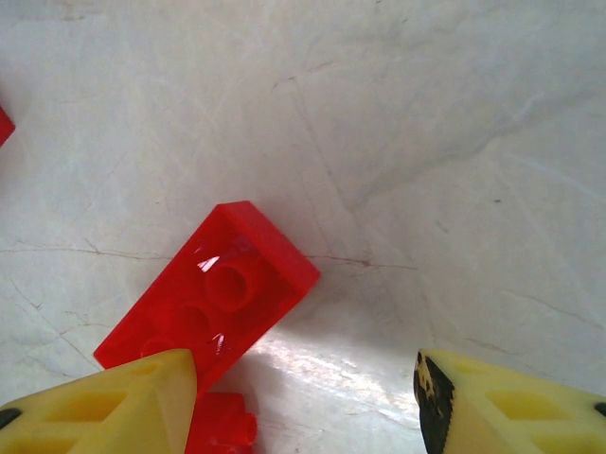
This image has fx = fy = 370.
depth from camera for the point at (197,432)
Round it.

4 inches

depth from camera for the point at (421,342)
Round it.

4 inches

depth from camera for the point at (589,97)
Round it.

4 inches

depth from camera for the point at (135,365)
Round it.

3 inches

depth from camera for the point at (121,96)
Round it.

5 inches

